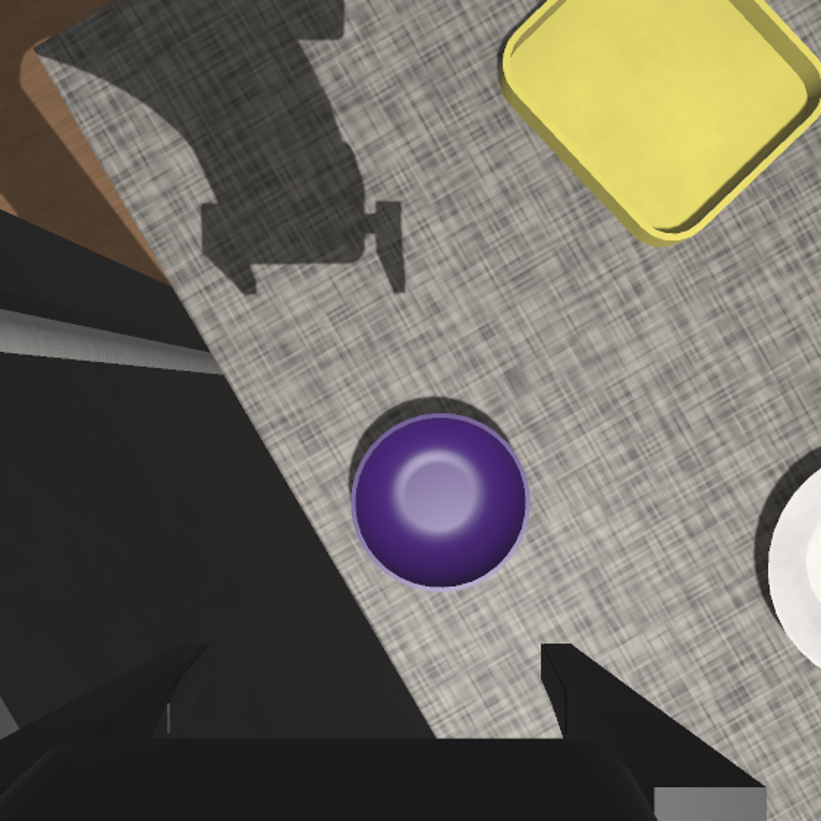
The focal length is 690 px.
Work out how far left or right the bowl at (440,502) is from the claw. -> 1.0 inches right.
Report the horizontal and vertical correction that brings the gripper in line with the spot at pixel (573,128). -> 4.7 inches right and 9.9 inches up.
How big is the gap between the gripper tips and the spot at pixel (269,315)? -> Around 14.2 inches.
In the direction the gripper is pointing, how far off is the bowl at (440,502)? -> Around 12.9 inches.
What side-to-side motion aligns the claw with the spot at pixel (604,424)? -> 5.7 inches right.
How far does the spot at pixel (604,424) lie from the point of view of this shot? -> Around 19.3 inches.
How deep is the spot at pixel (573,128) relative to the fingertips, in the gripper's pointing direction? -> Around 12.9 inches.
